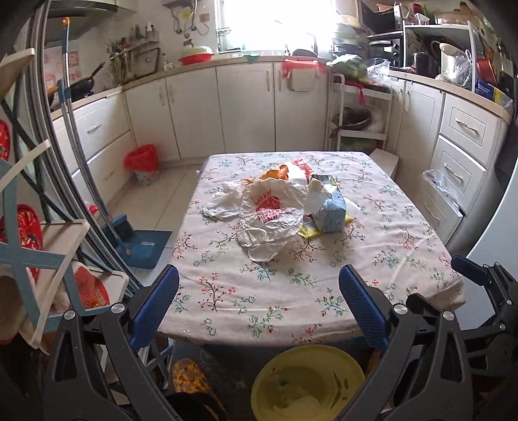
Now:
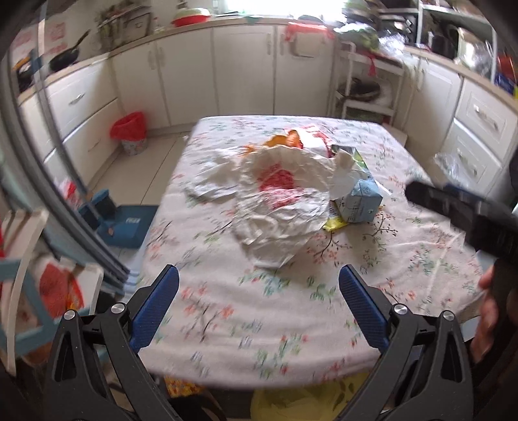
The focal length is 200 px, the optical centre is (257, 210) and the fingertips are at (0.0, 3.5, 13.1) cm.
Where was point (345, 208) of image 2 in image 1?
[318, 221]
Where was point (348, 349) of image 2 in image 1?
[319, 318]
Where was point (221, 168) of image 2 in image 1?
[228, 196]
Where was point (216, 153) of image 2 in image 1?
[223, 185]
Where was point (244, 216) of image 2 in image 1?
[245, 229]
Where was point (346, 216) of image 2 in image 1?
[320, 226]
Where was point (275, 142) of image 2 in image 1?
[268, 175]
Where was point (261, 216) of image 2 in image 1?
[256, 228]
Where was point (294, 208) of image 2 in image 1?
[278, 221]
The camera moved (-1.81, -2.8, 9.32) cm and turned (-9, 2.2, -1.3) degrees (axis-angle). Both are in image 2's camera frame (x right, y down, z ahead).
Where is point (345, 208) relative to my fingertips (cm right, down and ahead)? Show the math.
In image 1: (318, 221)
Lens distortion: too large to triangulate
Estimated depth: about 22.2 cm
Right of the camera: about 10.5 cm
Down from the camera: about -0.3 cm
Offset = (right, down, depth) - fingertips = (10.5, -0.3, 22.2) - (0.0, 3.5, 13.1) = (10.5, -3.8, 9.1) cm
Is that point where the fingertips would close? no
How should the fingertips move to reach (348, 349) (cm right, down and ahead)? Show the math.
In image 1: (319, 318)
Lens distortion: too large to triangulate
Estimated depth: about 13.3 cm
Right of the camera: about 8.2 cm
Down from the camera: about 12.5 cm
Offset = (right, down, depth) - fingertips = (8.2, 12.5, 13.3) - (0.0, 3.5, 13.1) = (8.2, 9.0, 0.2) cm
Is that point where the fingertips would close? no
